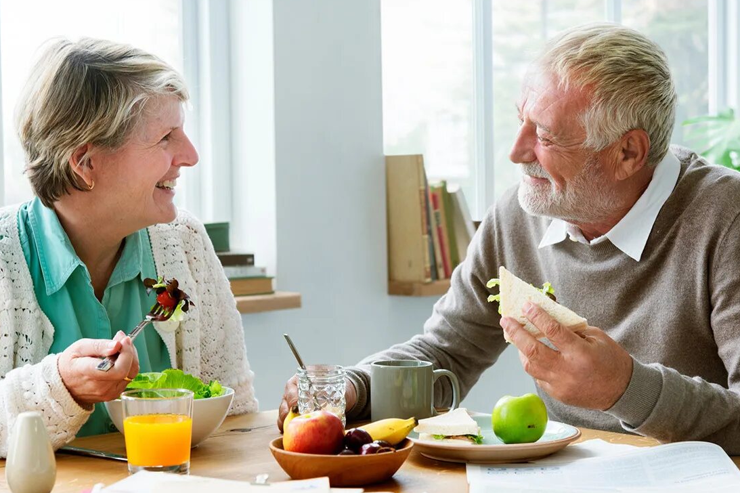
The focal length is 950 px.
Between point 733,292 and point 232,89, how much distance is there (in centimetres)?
185

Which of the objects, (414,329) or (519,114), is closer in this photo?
(519,114)

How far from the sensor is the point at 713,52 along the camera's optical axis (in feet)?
14.7

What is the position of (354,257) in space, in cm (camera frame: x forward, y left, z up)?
(319, 5, -4)

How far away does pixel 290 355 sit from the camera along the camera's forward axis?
119 inches

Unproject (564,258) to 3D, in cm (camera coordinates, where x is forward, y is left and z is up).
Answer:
(193, -40, -2)

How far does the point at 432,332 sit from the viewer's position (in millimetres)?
2034

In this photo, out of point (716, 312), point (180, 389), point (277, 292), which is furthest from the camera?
point (277, 292)

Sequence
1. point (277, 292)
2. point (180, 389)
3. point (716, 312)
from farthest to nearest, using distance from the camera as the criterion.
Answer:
point (277, 292)
point (716, 312)
point (180, 389)

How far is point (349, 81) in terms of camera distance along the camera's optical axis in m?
3.13

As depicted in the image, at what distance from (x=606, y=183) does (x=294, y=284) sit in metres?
1.36

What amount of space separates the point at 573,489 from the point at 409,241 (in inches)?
82.1

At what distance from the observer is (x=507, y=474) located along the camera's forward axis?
4.28ft

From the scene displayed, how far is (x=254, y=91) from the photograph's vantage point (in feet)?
9.74

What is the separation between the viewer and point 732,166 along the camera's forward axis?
156 inches

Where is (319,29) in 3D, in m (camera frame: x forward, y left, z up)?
(3.03, 0.16, 0.69)

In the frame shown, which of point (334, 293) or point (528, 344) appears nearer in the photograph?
point (528, 344)

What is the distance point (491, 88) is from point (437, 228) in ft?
2.38

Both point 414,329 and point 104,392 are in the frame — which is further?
point 414,329

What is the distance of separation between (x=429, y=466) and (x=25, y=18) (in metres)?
1.91

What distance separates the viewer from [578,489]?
3.96 ft

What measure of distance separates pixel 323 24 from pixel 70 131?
1.42 meters

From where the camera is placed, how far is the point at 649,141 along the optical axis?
185 centimetres
